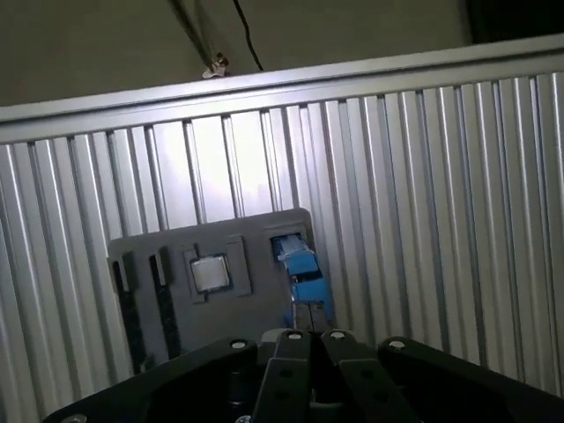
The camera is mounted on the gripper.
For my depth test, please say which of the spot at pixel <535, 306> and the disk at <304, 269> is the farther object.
The spot at pixel <535, 306>

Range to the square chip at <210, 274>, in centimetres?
~34.0 centimetres

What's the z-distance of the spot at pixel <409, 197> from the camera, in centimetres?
~36.0 centimetres

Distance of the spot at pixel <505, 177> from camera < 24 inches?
Yes

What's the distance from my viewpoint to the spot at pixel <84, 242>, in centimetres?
~35.2 centimetres

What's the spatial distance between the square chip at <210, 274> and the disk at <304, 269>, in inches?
~6.6 inches

